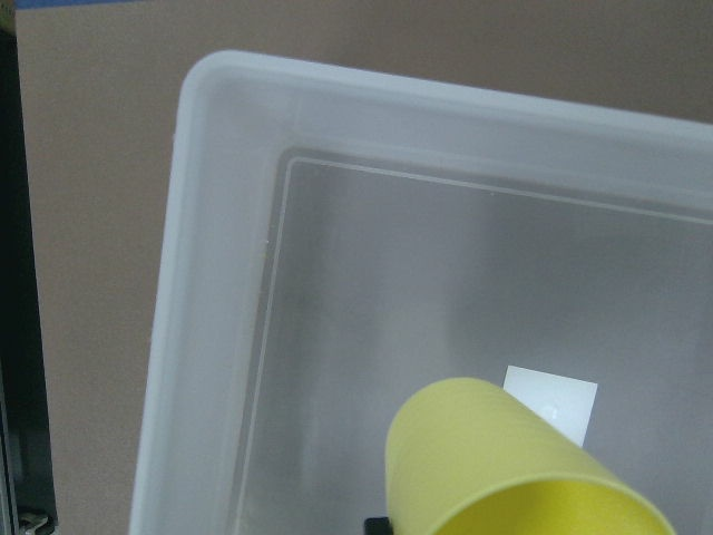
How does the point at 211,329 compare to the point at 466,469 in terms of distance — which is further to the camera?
the point at 211,329

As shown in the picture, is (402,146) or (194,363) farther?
(402,146)

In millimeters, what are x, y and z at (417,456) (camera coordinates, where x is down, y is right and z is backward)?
(61, 20, -171)

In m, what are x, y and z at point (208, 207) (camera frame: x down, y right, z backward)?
(-0.026, -0.061, -0.213)

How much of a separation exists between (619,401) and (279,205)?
19.6 centimetres

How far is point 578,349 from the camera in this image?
0.26 meters

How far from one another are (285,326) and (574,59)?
0.19 meters

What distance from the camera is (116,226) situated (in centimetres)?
26.1

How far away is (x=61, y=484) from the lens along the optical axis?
276 millimetres

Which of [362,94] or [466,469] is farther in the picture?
[362,94]

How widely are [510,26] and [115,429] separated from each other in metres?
0.28

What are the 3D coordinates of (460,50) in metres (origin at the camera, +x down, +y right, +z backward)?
(-0.105, 0.049, -0.247)

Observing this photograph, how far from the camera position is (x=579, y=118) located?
19.1 centimetres

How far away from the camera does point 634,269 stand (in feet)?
0.83

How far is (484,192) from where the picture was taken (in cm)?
25.2

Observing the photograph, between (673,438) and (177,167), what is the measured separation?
0.867ft

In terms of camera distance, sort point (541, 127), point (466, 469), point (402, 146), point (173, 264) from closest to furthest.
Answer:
point (466, 469), point (173, 264), point (541, 127), point (402, 146)

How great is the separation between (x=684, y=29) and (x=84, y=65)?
29.0 cm

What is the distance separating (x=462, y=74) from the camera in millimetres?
248

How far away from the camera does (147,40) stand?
253 mm

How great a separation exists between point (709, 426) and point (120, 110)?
0.33 m

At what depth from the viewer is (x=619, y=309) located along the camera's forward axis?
0.835 ft

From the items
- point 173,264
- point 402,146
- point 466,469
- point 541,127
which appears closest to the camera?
point 466,469
